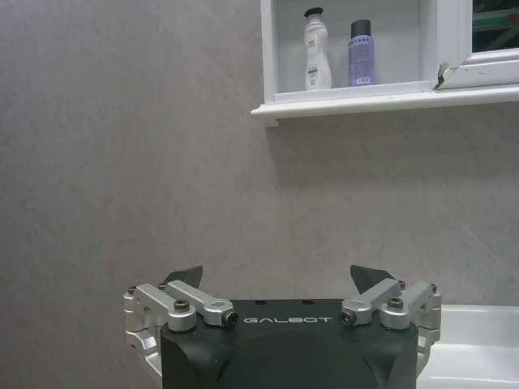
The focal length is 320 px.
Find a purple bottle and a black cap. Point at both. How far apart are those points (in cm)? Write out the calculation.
Purple bottle: pixel (361, 46), depth: about 55.0 cm
Black cap: pixel (361, 27), depth: about 55.3 cm
Difference across the image: about 3.4 cm
Depth difference = 55.3 - 55.0 = 0.3 cm
Straight-line distance = sqrt(difference across the image^2 + depth difference^2) = sqrt(3.4^2 + 0.3^2) = 3.4 cm
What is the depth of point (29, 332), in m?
0.843
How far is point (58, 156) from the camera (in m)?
0.784
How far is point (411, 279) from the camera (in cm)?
63.6
